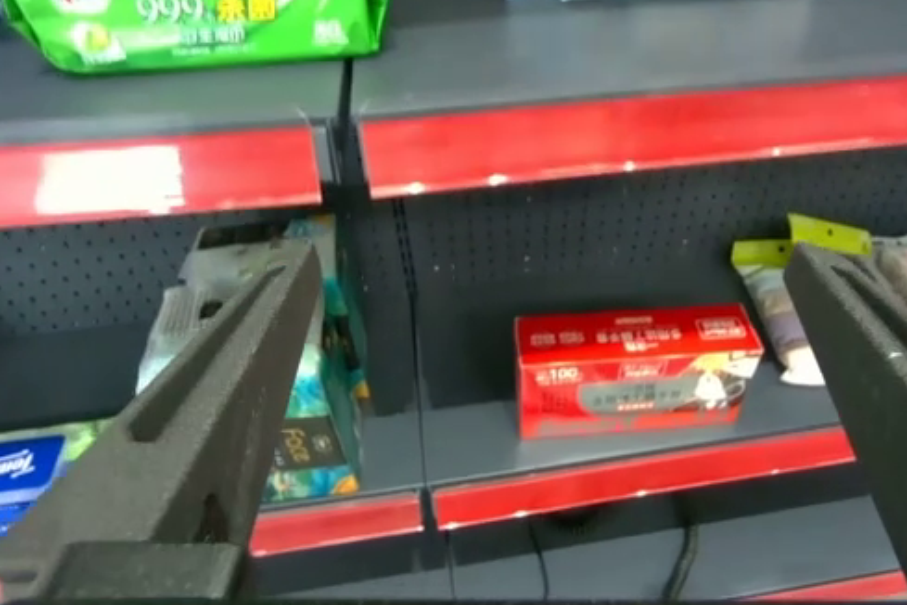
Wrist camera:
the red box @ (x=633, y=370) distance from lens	59.0 cm
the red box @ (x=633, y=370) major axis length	23.6 cm
